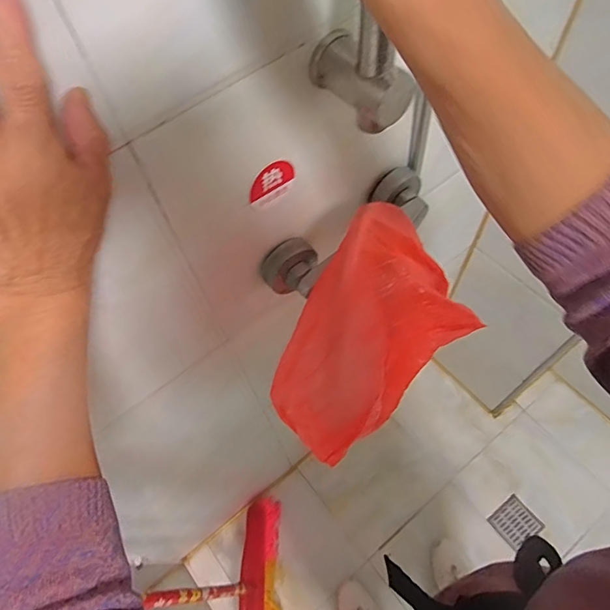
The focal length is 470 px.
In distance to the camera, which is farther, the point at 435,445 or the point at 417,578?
the point at 435,445

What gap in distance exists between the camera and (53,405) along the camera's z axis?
265 millimetres

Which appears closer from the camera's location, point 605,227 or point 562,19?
point 605,227

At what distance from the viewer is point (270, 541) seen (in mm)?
1187

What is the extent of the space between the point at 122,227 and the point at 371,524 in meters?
1.09

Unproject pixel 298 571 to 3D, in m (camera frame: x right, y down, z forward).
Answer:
(-0.015, 0.662, 1.172)

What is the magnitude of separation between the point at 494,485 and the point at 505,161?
124.5cm

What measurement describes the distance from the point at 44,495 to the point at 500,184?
0.932 ft

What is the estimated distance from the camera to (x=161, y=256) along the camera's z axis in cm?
39.1

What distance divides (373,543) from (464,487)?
11.17 inches

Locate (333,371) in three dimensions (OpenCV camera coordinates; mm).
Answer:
(24, 56, 403)

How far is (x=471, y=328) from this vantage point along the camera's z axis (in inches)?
18.31

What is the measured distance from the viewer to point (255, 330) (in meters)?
0.59

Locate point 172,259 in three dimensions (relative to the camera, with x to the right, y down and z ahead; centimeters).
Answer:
(-11.3, -3.9, 40.2)

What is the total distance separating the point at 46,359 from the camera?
266mm

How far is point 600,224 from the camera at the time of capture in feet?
0.73

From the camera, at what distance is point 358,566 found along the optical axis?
1164mm

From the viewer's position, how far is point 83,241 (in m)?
0.27

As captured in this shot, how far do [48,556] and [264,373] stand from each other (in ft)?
1.44

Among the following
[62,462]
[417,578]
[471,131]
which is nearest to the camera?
[471,131]

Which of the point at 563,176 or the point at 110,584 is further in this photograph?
the point at 110,584

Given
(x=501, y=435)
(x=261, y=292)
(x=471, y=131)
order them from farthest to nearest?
(x=501, y=435), (x=261, y=292), (x=471, y=131)

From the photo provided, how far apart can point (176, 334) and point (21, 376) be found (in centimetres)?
23.6
